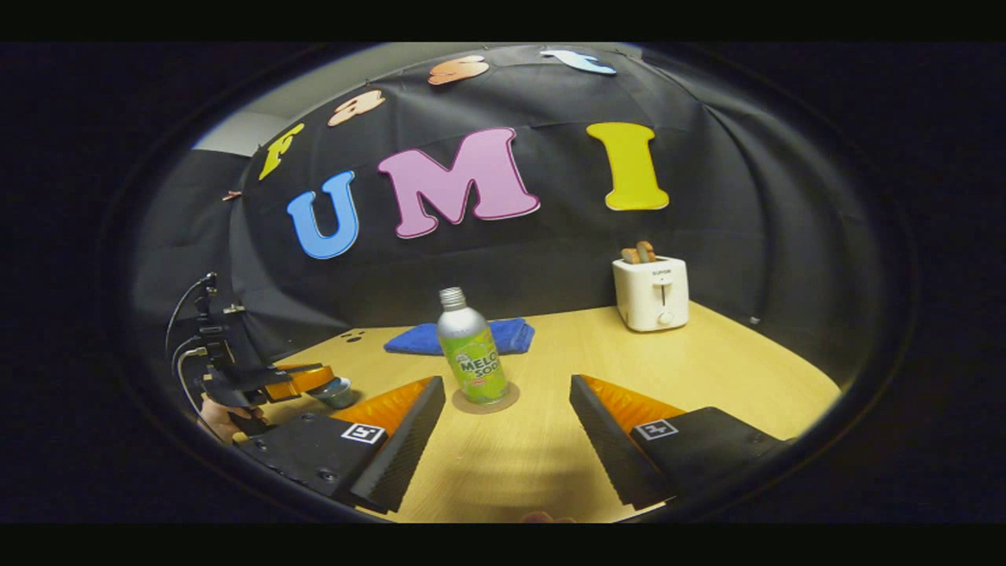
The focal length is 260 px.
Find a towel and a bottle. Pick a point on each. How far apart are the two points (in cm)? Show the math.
Towel: at (512, 331), depth ≈ 55.9 cm
Bottle: at (466, 340), depth ≈ 30.4 cm
Difference in the image plane ≈ 7.1 cm
Depth difference = 55.9 − 30.4 = 25.5 cm
Distance = √(difference in the image plane² + depth difference²) = √(7.1² + 25.5²) = 26.5 cm
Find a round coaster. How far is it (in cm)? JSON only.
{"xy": [469, 407], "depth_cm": 33.4}
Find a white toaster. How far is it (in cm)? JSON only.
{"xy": [651, 284], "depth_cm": 44.4}
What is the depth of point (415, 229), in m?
0.644
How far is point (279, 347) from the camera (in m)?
0.684
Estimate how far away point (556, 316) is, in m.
0.683
